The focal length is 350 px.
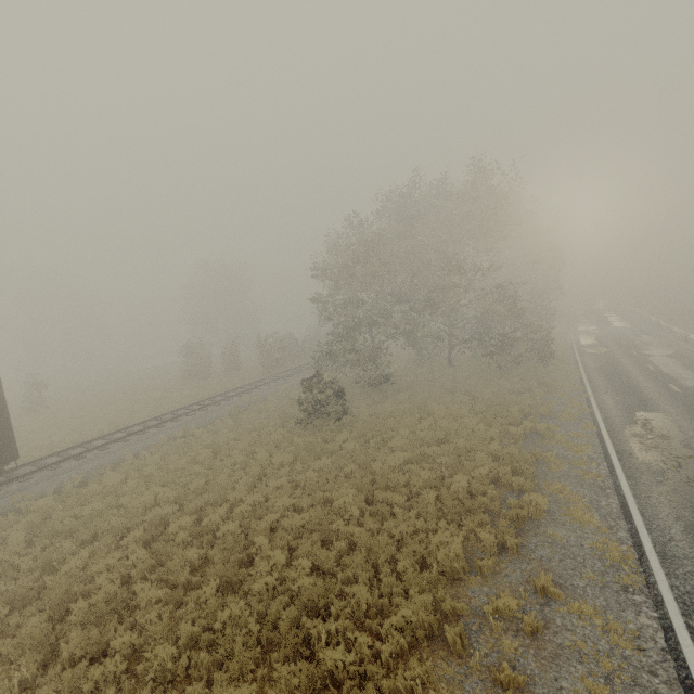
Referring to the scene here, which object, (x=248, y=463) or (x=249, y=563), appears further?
(x=248, y=463)

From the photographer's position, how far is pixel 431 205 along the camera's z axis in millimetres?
24359

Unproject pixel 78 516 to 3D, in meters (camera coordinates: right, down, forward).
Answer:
(-9.61, 6.08, 12.43)

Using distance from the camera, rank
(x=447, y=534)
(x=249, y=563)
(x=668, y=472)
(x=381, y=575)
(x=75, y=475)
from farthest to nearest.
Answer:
1. (x=75, y=475)
2. (x=668, y=472)
3. (x=249, y=563)
4. (x=447, y=534)
5. (x=381, y=575)

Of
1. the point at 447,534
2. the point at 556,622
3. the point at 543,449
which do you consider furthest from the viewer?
the point at 543,449

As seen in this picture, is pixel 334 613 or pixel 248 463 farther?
pixel 248 463

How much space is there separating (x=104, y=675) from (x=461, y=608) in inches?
275

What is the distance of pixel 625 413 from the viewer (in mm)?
15391

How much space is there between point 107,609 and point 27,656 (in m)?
1.37

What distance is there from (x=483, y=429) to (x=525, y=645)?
9.77 meters

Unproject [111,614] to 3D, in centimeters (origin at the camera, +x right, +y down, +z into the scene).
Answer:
(-526, 596, 774)

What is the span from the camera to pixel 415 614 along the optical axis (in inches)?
269

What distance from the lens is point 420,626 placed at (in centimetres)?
676

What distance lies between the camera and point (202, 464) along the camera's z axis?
15750 millimetres

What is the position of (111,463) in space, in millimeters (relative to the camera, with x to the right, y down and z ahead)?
(-11034, 5454, 16234)

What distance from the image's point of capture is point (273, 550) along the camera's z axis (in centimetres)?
928

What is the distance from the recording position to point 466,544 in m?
8.90

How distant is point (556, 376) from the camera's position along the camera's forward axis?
23188mm

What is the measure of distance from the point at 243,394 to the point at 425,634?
21.9m

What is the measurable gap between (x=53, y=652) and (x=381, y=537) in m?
7.54

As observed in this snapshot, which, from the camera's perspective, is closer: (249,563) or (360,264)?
(249,563)
